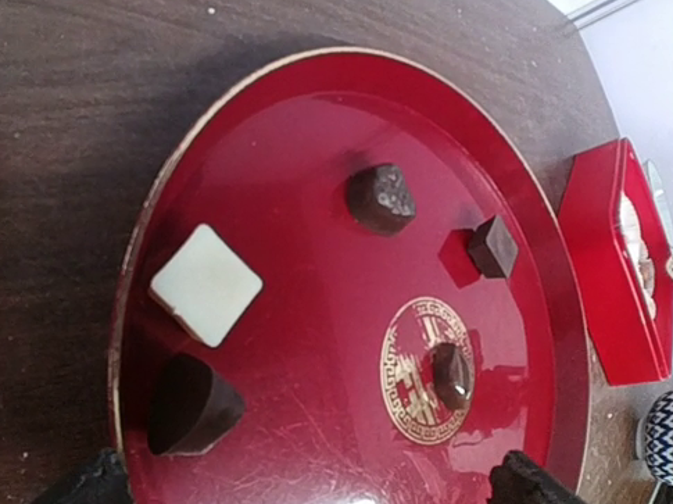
Judging by the image, which way, down or up, should the white cube seen at column 206, row 285 go to reach the red plate seen at column 336, row 468? Answer: down
hey, is the white cube seen at column 206, row 285 to the right of the gripper right now? Answer: no
Please indicate whether the robot's gripper is to the left or right of the red plate seen at column 336, row 468 in the image. Answer: left
